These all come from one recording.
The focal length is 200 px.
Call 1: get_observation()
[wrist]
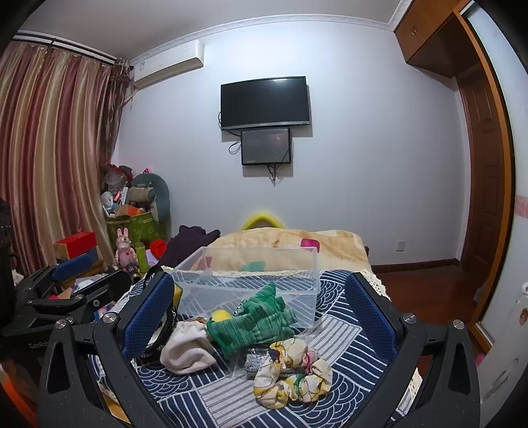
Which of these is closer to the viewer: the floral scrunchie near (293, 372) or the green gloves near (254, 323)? the floral scrunchie
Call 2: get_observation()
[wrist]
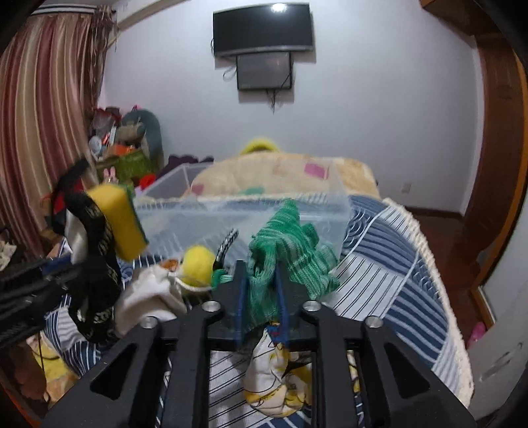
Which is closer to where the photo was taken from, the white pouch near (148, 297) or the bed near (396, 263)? the white pouch
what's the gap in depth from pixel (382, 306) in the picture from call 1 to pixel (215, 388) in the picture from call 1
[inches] 3.9 inches
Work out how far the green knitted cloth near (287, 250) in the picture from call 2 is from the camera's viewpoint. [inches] 4.7 inches
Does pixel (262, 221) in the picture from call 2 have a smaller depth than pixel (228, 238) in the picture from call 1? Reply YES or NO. YES
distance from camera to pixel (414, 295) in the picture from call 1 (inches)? 46.3 inches
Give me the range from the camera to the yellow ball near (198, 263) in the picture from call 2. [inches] 6.8 inches
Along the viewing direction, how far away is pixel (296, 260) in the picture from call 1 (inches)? 16.1 inches
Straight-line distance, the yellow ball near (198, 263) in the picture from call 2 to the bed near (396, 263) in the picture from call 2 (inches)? 7.6 inches
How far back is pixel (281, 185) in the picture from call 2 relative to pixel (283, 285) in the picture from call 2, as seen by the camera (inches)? 9.2 inches
